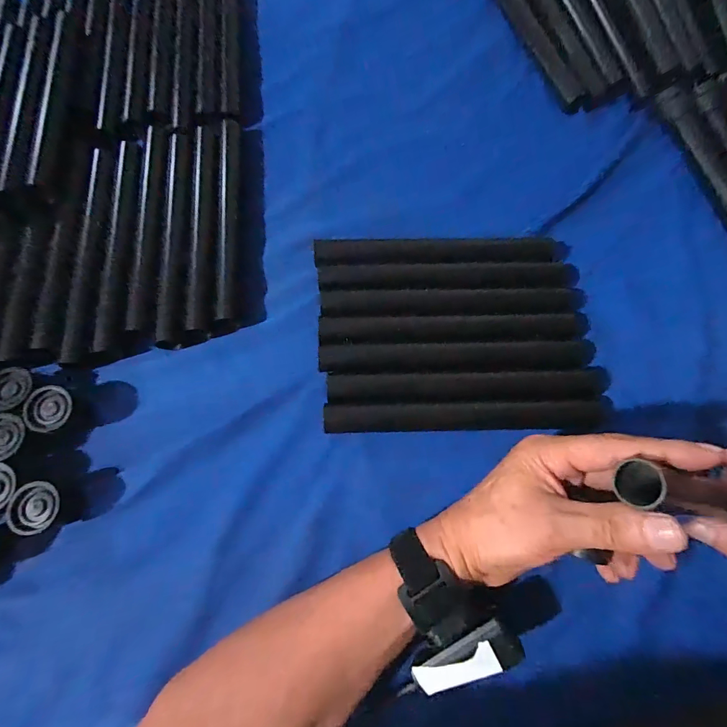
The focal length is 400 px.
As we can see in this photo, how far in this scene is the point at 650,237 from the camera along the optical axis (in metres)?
0.39

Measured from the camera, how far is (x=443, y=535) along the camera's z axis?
0.25 metres

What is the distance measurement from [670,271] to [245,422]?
42.1cm

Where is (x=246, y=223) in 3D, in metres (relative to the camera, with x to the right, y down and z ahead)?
(-0.112, -0.134, 0.380)

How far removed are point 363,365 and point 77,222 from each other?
0.30 metres

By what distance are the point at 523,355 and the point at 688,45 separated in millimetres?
413

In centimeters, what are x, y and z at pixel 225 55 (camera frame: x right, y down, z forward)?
(-15.3, -34.2, 44.0)

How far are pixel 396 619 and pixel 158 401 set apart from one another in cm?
25.1

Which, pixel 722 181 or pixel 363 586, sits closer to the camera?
pixel 363 586

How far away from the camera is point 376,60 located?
451 millimetres

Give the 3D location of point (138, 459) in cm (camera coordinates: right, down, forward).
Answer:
(-18.4, 7.9, 32.5)

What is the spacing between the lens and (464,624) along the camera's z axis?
0.836 ft

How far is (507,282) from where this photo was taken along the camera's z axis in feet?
1.17

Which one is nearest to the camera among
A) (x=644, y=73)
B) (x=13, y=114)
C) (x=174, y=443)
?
(x=174, y=443)

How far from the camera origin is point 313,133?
16.63 inches

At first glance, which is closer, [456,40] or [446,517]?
[446,517]

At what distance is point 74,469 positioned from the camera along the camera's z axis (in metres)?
0.31

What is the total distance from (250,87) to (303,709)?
54.9 cm

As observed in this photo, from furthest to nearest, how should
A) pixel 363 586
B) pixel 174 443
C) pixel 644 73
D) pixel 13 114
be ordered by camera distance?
pixel 644 73
pixel 13 114
pixel 174 443
pixel 363 586

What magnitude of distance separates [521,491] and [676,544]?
7.3 centimetres

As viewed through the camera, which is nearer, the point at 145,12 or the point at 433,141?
the point at 433,141

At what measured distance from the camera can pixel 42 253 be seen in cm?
35.2

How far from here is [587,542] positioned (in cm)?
20.9
